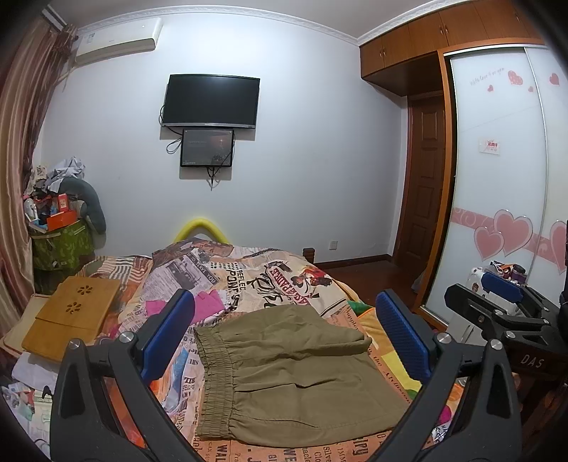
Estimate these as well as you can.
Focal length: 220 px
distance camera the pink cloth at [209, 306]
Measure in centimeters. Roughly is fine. roughly 62 cm
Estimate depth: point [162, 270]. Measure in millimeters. roughly 789 mm
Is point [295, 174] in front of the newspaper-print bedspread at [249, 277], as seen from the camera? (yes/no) no
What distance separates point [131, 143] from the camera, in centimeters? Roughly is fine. roughly 130 cm
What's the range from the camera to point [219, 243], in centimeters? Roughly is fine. roughly 104 cm
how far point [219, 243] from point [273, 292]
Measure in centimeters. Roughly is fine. roughly 45 cm
